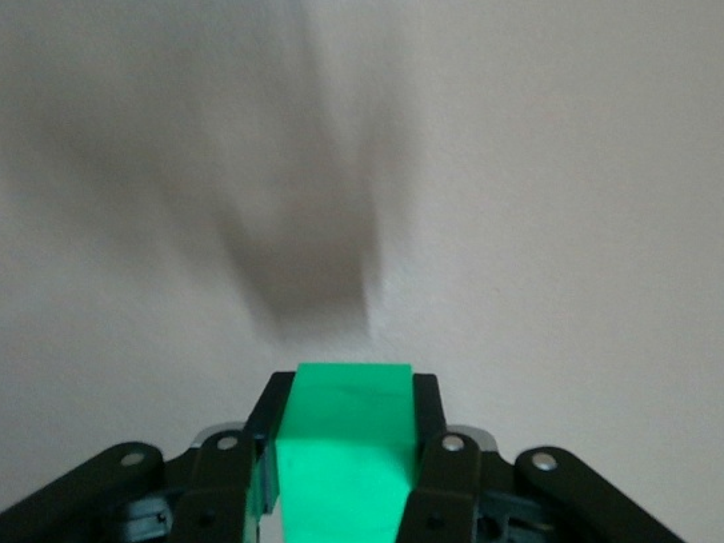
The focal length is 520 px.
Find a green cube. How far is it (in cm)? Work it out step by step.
Pixel: (346, 440)
Edge pixels: (278, 454), (415, 454)
Size in the image = 415 - 278 = 137 px
Actual size ≈ 3.2 cm
Depth = focal length * actual size / size in the image = 520 * 3.2 / 137 = 12.1 cm
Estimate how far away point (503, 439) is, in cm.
22.9
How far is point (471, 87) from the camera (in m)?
0.18
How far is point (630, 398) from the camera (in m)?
0.23
